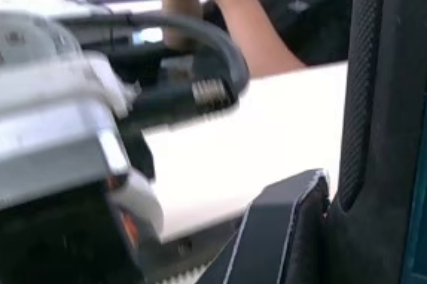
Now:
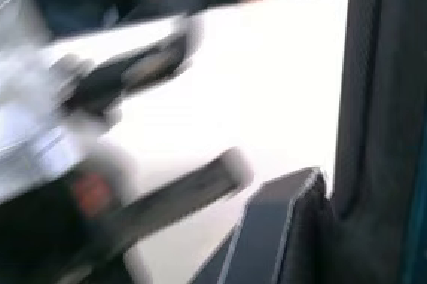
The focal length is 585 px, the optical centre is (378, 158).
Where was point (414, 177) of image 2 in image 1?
moved
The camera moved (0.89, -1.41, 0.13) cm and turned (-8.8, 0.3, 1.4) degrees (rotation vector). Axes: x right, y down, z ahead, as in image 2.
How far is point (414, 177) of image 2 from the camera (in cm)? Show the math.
Same point in image 1: it moved, so can't triangulate
Depth ≈ 6.6 cm
